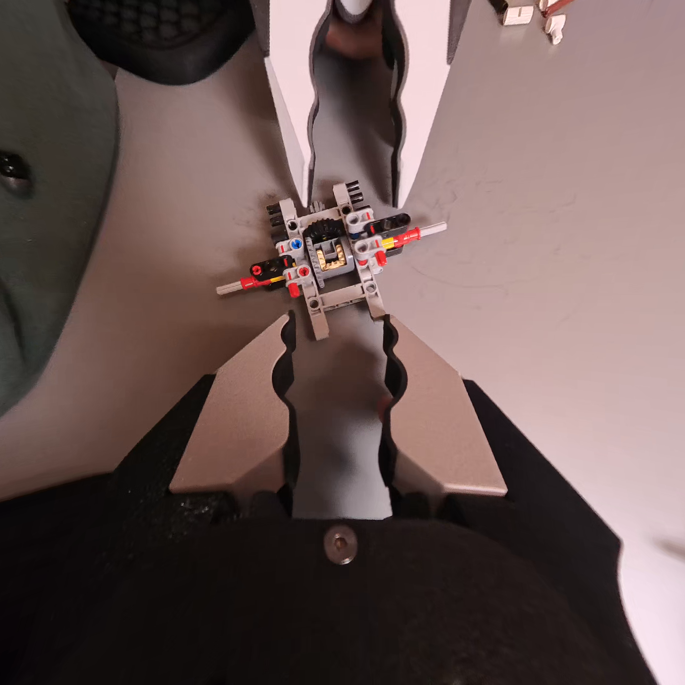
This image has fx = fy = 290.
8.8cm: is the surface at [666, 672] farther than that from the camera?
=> yes
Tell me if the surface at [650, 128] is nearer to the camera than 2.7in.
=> no
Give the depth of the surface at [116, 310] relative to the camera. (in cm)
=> Estimated at 19.1cm.
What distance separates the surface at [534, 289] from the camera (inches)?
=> About 6.4in.
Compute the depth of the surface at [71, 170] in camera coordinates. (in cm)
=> 19.6cm, roughly.
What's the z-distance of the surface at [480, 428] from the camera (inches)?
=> Roughly 3.0in from the viewpoint.
